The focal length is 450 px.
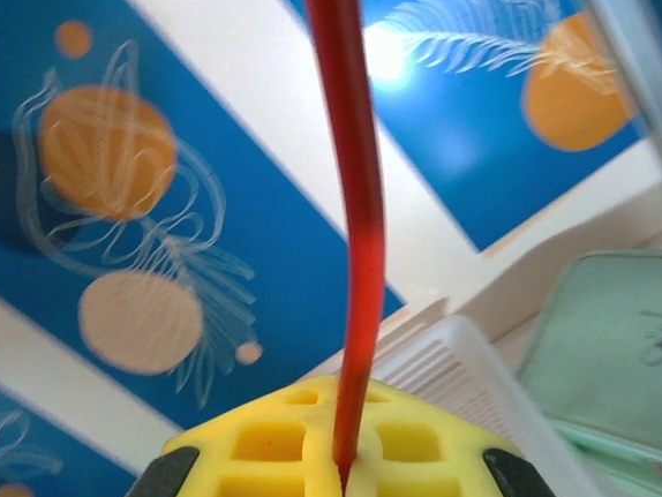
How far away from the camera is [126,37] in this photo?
1.593 feet

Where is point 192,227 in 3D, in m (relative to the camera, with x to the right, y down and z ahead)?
(-0.179, -0.027, 0.585)

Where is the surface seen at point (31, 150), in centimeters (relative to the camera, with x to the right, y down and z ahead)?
(-35.4, -11.6, 53.2)

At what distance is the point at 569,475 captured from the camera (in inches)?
14.67

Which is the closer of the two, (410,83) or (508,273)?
(410,83)

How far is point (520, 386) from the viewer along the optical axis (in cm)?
47.7

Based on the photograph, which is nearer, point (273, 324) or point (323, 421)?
point (323, 421)

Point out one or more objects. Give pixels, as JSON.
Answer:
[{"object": "red cable", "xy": [354, 191]}]

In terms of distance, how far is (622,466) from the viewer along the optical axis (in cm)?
38.8

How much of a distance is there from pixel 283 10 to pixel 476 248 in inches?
15.22

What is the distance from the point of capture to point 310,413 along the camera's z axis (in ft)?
0.249

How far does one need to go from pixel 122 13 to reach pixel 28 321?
43.3cm

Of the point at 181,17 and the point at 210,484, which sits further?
the point at 181,17

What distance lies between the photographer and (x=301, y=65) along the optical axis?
1.662 feet

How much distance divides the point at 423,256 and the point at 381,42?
28.1 cm

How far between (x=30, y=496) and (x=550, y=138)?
98.7 cm

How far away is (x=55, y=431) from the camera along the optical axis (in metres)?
0.719

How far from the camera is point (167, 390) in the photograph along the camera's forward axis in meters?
0.697
